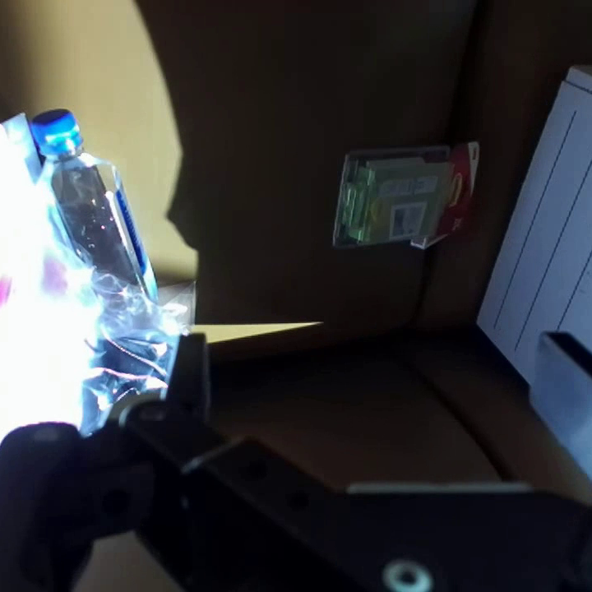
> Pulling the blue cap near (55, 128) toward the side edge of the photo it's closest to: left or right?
Left.
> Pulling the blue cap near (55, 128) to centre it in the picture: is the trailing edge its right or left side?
Left.
